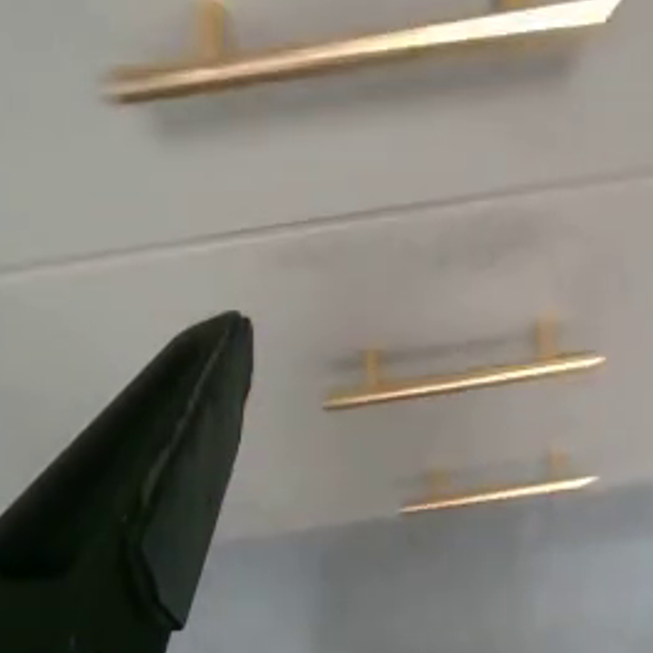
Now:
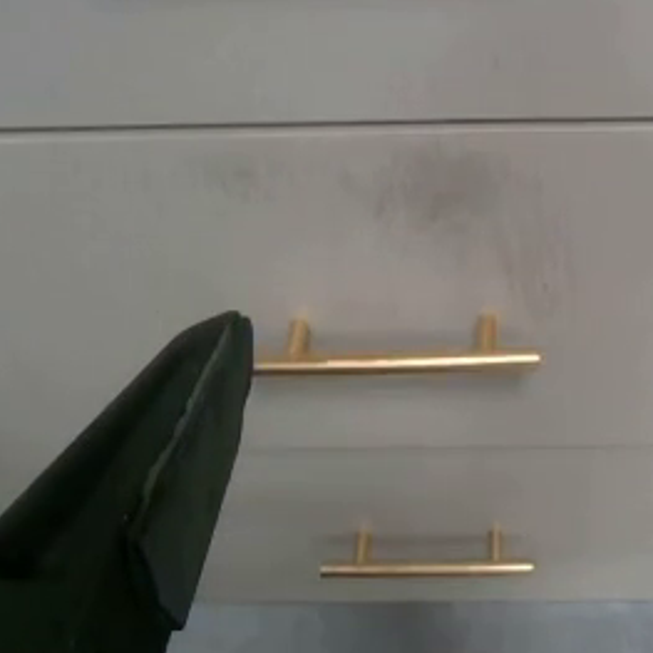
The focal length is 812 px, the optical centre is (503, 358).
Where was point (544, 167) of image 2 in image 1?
[594, 231]
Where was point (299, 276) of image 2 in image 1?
[384, 328]
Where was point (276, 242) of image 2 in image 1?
[365, 310]
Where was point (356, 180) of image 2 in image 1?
[433, 263]
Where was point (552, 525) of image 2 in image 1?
[598, 444]
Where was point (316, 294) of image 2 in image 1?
[399, 336]
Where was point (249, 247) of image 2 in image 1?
[342, 316]
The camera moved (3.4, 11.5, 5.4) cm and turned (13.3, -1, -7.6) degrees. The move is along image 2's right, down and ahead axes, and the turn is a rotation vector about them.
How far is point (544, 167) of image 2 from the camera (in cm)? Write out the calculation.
Match in image 1: (594, 231)
Lens distortion: small
With the camera's turn undone = (594, 231) rotated by (-13.3, 1, 7.6) degrees = (611, 434)
Disparity in y = 434 - 167 = 267 px
Pixels from centre = 434 - 358 = 76 px
Depth = (focal length × move down - pixels from centre × move ahead) / disparity = (812 × 11.5 - 76 × 5.4) / 267 = (9338 - 410.4) / 267 = 8927.6 / 267 = 33.4 cm
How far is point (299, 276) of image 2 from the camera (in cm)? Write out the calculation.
Match in image 1: (384, 328)
Lens distortion: small
With the camera's turn undone = (384, 328) rotated by (-13.3, 1, 7.6) degrees = (389, 503)
Disparity in y = 503 - 276 = 227 px
Pixels from centre = 503 - 358 = 145 px
Depth = (focal length × move down - pixels from centre × move ahead) / disparity = (812 × 11.5 - 145 × 5.4) / 227 = (9338 - 783) / 227 = 8555 / 227 = 37.7 cm
